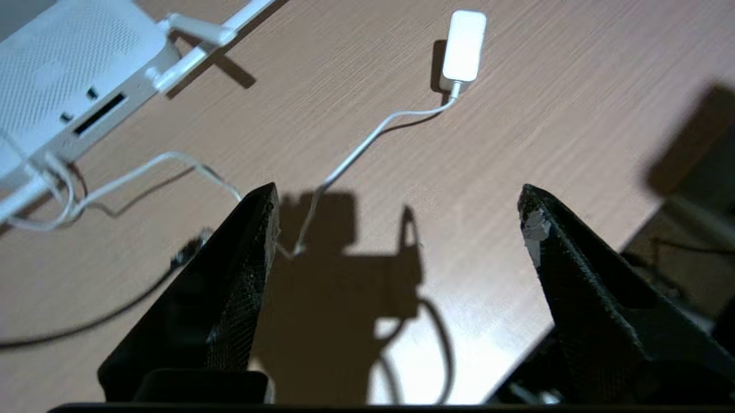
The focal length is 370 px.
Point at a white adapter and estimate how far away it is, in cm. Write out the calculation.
Pixel: (460, 67)
Edge pixels: (445, 48), (480, 54)
Size in the image = √((480 − 445)² + (54 − 48)²) = 36 px
Physical size ≈ 2.9 cm
Depth = focal length × physical size ÷ size in the image = 370 × 2.9 ÷ 36 = 29.8 cm
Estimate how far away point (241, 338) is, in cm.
8.4
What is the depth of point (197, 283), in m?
0.078
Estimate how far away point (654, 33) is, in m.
0.343
